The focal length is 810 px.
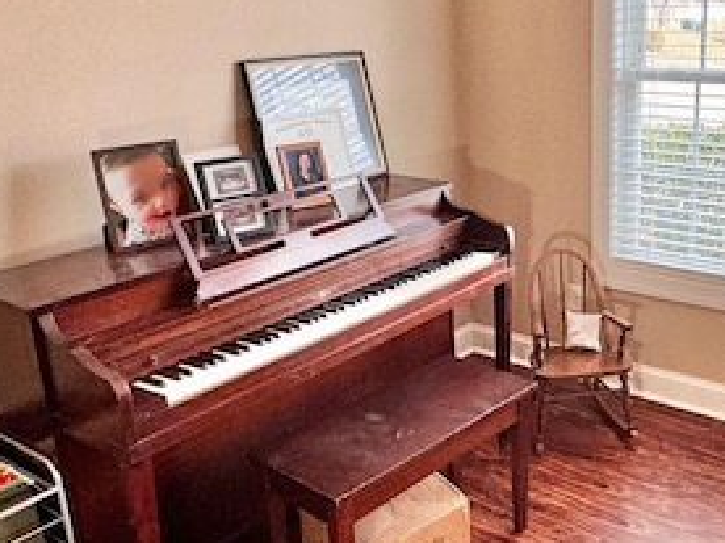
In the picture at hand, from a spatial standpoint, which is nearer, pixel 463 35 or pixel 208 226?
pixel 208 226

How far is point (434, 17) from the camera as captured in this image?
313cm

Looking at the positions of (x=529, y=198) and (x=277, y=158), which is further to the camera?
(x=529, y=198)

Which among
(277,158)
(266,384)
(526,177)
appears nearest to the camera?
(266,384)

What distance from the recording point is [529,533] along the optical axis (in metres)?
2.40

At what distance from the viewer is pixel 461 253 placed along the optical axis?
2609 millimetres

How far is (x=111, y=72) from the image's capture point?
90.6 inches

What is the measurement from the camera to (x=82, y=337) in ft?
6.33

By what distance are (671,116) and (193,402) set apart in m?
1.87

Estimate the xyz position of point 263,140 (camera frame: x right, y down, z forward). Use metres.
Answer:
(-0.28, -0.41, 2.59)

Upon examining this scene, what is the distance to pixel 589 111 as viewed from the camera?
291 centimetres

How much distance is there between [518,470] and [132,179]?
1321 mm

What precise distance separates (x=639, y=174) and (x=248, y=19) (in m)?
1.46

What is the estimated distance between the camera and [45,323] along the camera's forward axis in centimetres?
187

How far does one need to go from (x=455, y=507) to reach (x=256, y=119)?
1305mm

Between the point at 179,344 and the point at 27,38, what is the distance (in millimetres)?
839

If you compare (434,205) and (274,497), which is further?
(434,205)

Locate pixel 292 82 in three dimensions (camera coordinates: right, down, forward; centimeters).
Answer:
(-20, -61, 267)

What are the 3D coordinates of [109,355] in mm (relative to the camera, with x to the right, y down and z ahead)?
(-527, 178, 1924)

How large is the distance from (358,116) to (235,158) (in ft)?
1.91

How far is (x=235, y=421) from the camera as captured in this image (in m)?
2.39

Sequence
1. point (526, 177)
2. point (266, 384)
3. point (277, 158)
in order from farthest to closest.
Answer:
point (526, 177)
point (277, 158)
point (266, 384)

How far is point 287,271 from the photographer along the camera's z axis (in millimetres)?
2181
